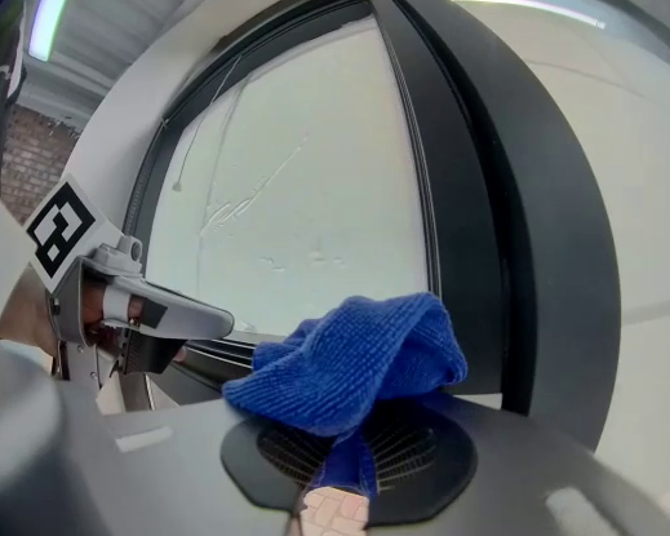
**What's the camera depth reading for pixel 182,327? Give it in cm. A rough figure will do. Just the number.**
13

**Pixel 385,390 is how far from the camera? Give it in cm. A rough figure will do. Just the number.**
7

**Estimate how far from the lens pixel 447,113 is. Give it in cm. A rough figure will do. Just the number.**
11

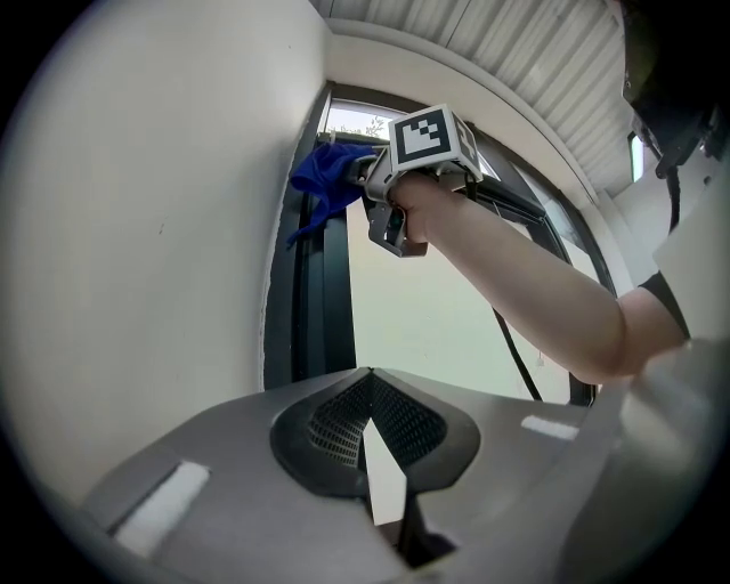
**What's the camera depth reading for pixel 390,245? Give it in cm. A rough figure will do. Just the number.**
19

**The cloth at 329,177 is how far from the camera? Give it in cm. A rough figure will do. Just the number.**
20

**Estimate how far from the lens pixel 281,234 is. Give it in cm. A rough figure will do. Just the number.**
20

